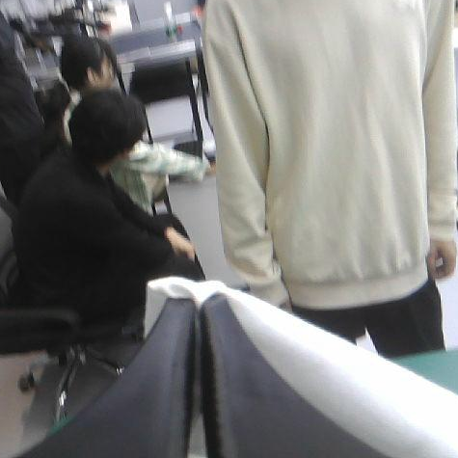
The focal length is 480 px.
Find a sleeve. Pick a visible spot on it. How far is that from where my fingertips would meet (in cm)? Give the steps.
Where the fingertips would meet: pixel (202, 328), depth ~ 12.0 cm
Sleeve: pixel (240, 127), depth ~ 83.3 cm
Forward = object depth - fingertip depth = 83.3 - 12.0 = 71.3 cm
Right of the fingertips ~ 7.5 cm
Down from the fingertips ~ -16.3 cm
Total distance = sqrt(forward**2 + right**2 + down**2) = sqrt(71.3**2 + 7.5**2 + (-16.3)**2) = 73.5 cm
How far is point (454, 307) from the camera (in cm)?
182.8
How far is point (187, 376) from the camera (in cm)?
8.7
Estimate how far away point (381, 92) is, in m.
0.784
